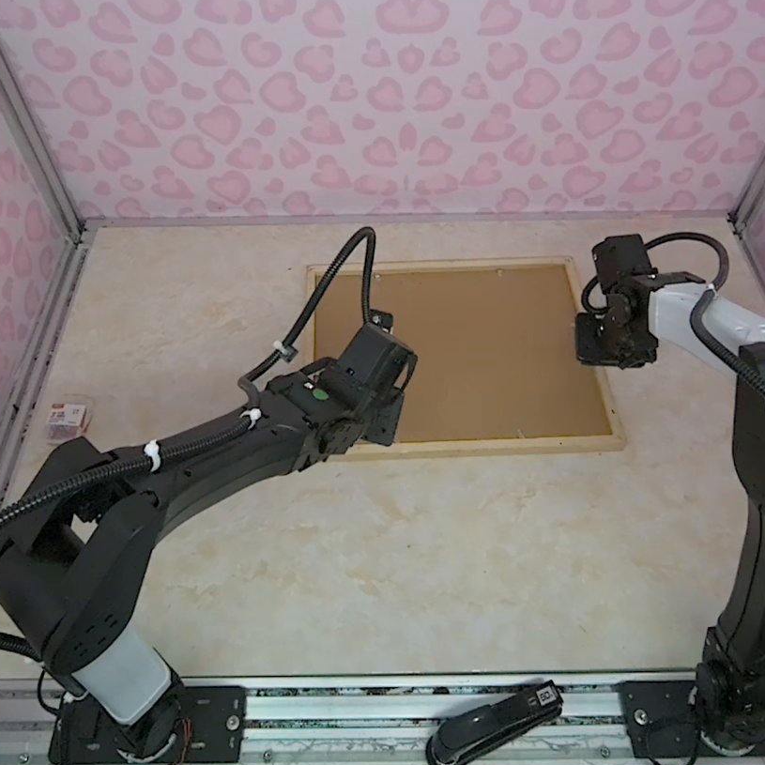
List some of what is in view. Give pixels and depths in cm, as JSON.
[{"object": "black stapler", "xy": [469, 732], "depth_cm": 69.2}]
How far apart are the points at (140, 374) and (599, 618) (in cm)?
69.8
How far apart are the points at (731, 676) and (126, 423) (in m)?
0.774
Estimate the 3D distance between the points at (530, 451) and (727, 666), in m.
0.337
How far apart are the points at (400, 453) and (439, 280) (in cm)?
31.0
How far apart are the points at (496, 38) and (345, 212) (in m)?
0.399
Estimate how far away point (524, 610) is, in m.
0.828
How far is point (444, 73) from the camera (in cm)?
105.4
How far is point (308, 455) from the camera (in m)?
0.625
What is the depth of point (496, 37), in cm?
101.3
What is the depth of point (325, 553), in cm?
87.2
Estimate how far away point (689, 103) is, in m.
1.098
